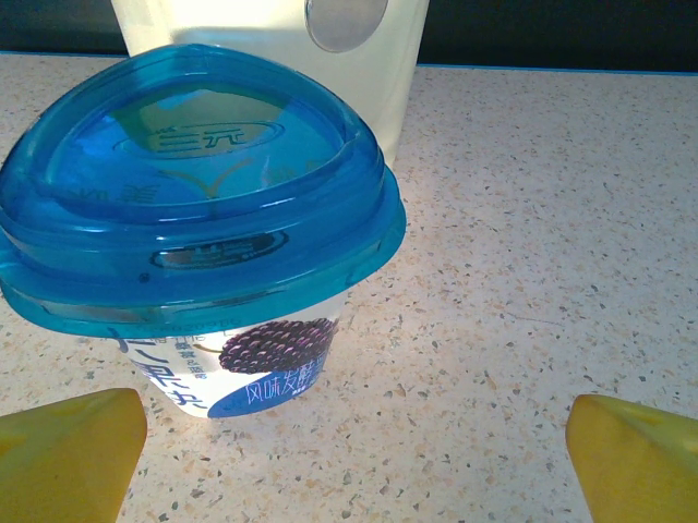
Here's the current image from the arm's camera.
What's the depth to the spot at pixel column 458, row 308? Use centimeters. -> 21.2 centimeters.
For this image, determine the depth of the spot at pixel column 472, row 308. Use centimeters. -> 21.3 centimeters.
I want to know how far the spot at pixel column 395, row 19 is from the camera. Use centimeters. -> 18.4 centimeters.
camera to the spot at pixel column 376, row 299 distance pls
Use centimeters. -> 21.3 centimeters.
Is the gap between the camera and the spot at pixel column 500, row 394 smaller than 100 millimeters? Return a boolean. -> False
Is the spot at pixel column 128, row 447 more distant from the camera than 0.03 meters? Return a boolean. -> True
